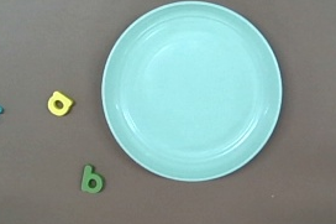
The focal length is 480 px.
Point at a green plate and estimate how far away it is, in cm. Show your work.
Location: (192, 90)
Opposite edges: (101, 91), (283, 91)
Span in the image = 283 - 101 = 182 px
Real span ≈ 20.1 cm
Distance from the camera = focal length · real span / span in the image = 480 · 20.1 / 182 = 53.0 cm
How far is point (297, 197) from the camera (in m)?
0.570
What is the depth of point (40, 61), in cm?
55.3
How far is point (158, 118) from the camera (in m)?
0.552
